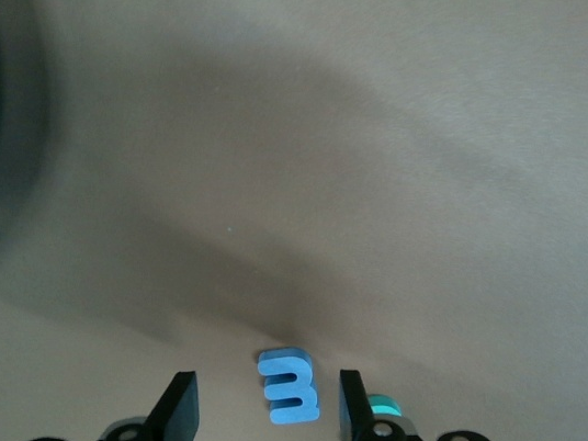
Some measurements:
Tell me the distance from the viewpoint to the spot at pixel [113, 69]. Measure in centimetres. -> 16.6
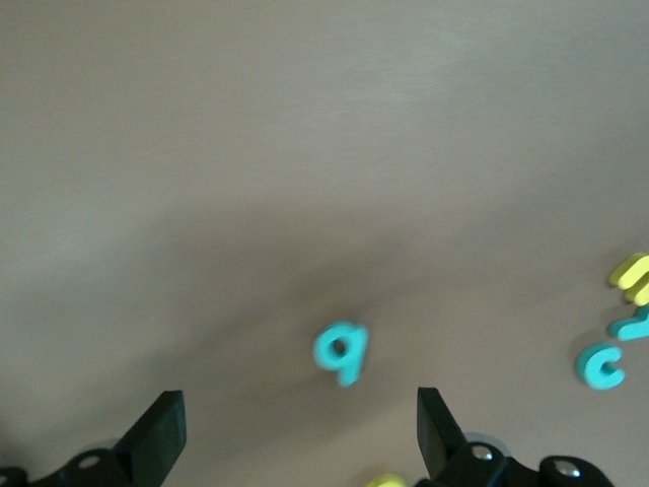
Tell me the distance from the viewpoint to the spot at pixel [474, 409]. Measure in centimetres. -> 22.8
